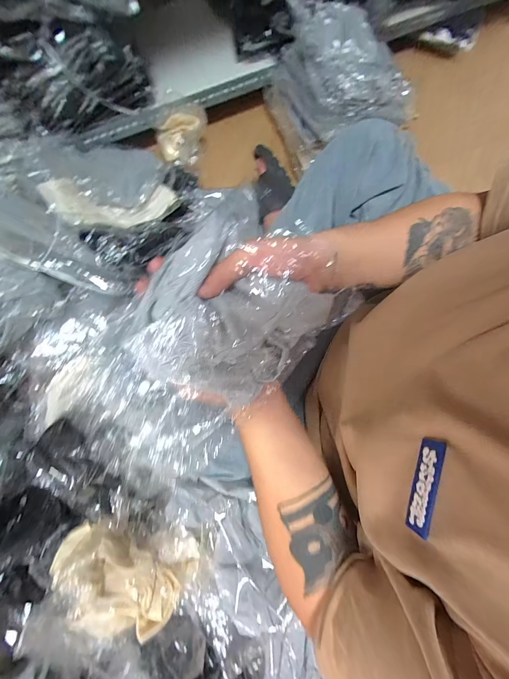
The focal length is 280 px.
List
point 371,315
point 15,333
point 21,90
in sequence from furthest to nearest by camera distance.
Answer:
point 21,90, point 15,333, point 371,315

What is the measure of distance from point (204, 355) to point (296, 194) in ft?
1.306

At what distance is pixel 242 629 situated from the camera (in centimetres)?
33.7

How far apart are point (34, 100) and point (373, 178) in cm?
67.4

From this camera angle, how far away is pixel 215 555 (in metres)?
0.374

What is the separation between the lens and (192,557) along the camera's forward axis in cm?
41.3

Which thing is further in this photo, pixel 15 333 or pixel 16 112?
pixel 16 112

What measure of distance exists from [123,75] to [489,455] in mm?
826

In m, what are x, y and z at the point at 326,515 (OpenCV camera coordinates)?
(0.072, 0.175, 0.277)

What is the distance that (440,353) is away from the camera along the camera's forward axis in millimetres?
242

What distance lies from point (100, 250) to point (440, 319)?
0.494 meters

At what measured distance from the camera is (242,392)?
26.7 centimetres

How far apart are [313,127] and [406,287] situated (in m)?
0.481

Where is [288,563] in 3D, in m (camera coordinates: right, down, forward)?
(0.033, 0.216, 0.269)

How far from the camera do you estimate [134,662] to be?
0.368 meters

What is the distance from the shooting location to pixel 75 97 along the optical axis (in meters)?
0.577

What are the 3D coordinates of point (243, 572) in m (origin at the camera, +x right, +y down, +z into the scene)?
(-0.015, 0.306, 0.368)

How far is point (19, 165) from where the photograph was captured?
1.982 ft

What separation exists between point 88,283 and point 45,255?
0.072 m

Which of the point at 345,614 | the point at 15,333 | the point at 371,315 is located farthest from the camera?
the point at 15,333

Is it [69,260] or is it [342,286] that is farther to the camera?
[69,260]

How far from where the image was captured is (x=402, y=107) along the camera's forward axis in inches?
22.60

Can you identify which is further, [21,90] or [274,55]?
[274,55]
